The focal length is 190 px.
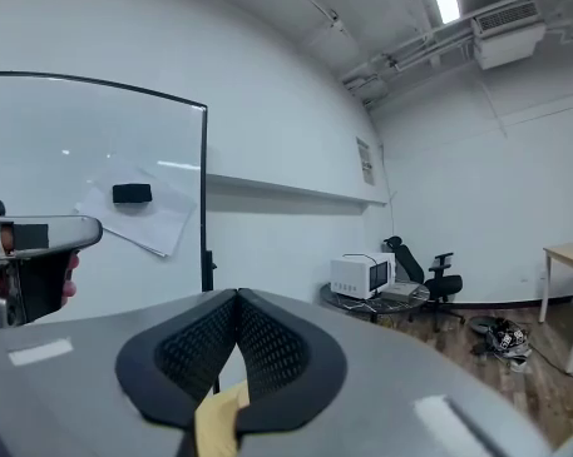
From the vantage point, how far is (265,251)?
1226mm

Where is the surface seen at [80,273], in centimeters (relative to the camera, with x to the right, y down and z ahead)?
(-54.0, 14.8, 32.8)

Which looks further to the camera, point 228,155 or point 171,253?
point 228,155

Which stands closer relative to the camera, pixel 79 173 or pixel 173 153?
pixel 79 173

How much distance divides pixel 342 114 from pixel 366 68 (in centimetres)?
79.2

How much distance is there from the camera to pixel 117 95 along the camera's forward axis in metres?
0.374

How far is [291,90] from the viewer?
1319mm

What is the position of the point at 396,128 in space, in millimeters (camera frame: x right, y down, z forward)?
(1739, -1439, 2558)

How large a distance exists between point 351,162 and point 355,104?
1195 millimetres

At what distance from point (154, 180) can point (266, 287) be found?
3.114ft

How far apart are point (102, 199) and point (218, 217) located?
0.638 metres

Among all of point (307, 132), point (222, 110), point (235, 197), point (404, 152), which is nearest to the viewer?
point (222, 110)

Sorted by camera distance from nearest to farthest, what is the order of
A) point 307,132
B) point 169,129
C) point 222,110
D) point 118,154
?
point 118,154, point 169,129, point 222,110, point 307,132

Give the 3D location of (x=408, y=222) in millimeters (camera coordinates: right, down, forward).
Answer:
(1752, -53, 2628)

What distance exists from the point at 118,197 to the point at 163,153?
0.214 metres

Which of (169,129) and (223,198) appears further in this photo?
(223,198)

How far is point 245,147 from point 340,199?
1.210 meters

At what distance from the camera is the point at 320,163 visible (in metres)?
1.468

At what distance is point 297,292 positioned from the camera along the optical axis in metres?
1.437

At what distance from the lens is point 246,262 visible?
1.120 m

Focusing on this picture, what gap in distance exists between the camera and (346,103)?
7.026 feet

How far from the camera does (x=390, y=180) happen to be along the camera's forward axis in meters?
2.740

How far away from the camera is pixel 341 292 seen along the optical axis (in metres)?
1.371
